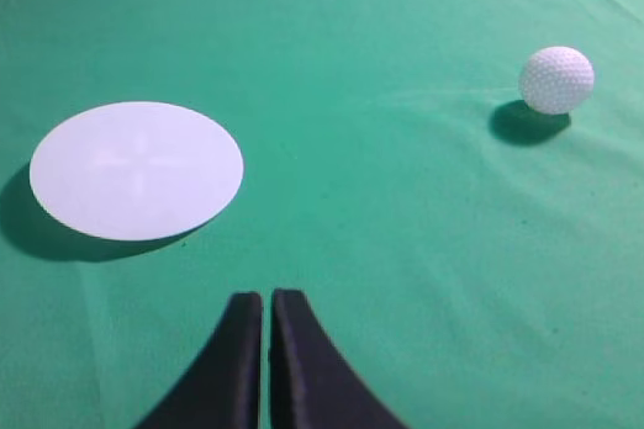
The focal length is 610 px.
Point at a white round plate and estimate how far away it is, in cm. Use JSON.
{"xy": [127, 170], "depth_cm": 34.6}
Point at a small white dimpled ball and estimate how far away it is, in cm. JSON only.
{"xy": [558, 75], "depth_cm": 34.3}
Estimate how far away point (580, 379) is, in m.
0.242
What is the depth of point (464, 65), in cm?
42.3
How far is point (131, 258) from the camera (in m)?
0.304
